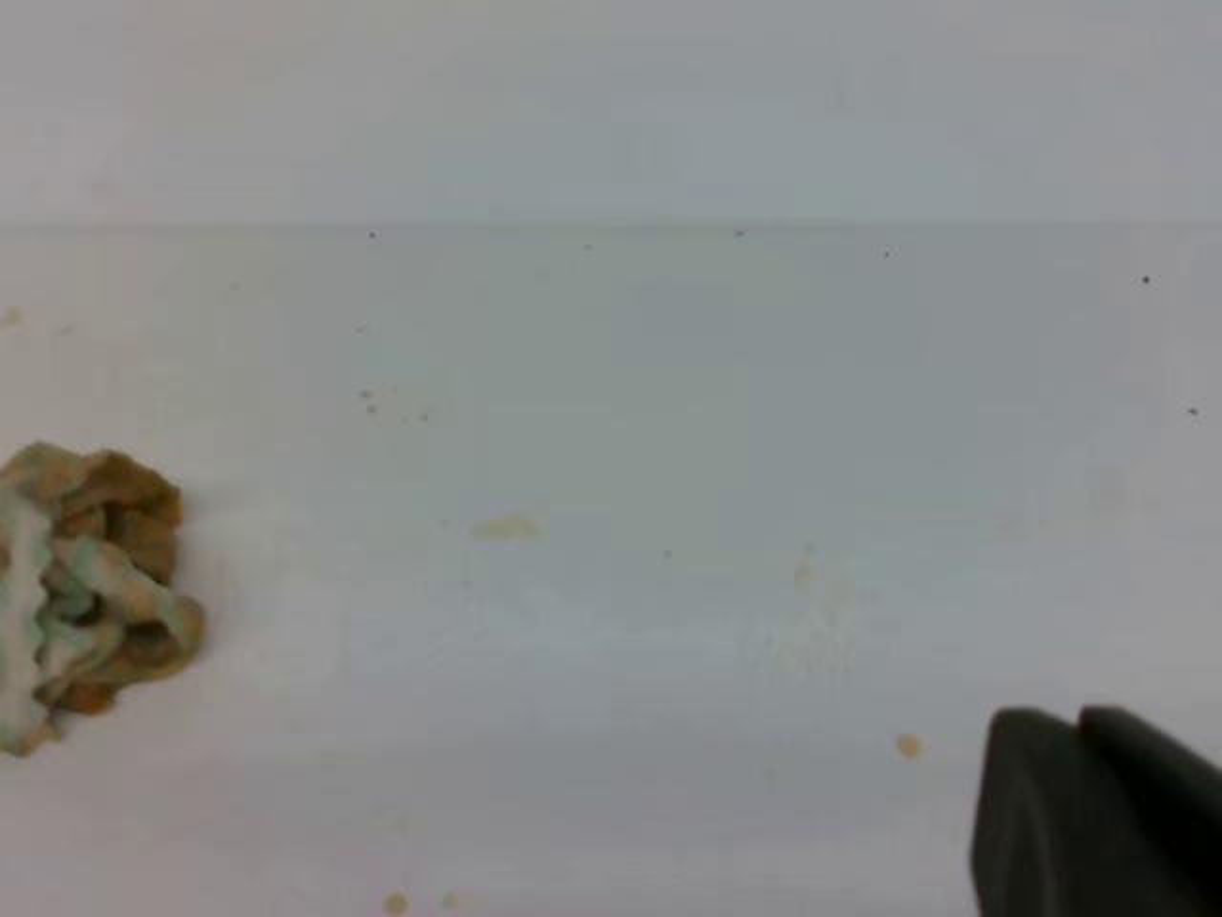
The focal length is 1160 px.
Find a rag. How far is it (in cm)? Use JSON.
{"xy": [86, 595], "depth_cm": 33.1}
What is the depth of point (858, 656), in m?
0.37
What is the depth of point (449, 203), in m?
0.59
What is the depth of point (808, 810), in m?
0.32
